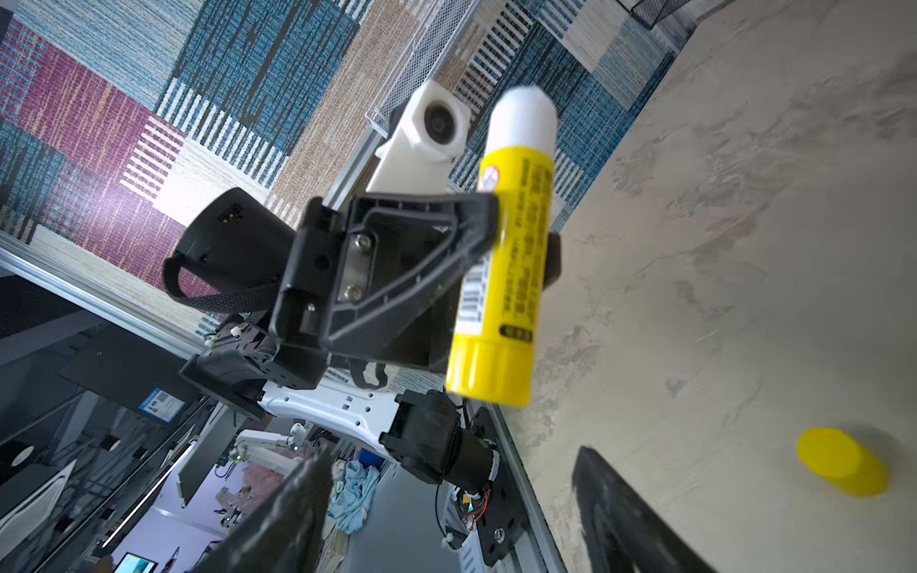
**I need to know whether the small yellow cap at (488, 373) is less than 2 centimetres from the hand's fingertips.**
no

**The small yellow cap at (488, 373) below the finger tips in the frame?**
no

